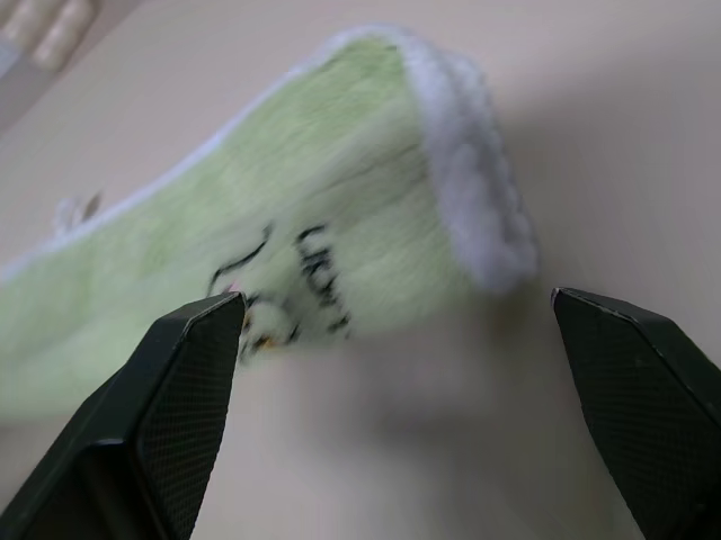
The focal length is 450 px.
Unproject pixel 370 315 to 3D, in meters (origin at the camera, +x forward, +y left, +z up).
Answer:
(0.107, -0.004, -0.011)

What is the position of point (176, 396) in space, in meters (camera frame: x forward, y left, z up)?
(0.066, 0.027, -0.019)

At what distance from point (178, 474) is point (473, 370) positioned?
0.066 meters

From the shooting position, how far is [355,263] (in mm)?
106

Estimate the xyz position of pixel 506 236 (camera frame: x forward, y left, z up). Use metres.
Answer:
(0.089, -0.030, 0.007)

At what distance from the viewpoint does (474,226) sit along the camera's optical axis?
0.292 ft

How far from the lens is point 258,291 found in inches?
4.65

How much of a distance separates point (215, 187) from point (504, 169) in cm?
10.6

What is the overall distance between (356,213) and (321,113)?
41mm

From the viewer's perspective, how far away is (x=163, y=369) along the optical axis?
64 millimetres

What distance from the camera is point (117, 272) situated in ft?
0.607

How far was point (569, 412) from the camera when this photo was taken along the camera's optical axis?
0.297 ft

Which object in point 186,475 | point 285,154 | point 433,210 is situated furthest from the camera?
point 285,154

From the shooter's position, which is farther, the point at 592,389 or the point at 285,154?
the point at 285,154

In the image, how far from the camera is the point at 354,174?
112 millimetres

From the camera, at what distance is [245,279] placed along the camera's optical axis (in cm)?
12.2

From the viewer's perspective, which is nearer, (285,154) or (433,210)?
(433,210)

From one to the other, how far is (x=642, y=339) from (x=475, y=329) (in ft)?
0.111

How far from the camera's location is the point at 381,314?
106mm

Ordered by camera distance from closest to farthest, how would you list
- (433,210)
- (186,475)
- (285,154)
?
(186,475) → (433,210) → (285,154)

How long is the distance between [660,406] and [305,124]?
0.113m

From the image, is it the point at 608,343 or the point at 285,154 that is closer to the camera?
the point at 608,343

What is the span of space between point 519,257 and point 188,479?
77 millimetres
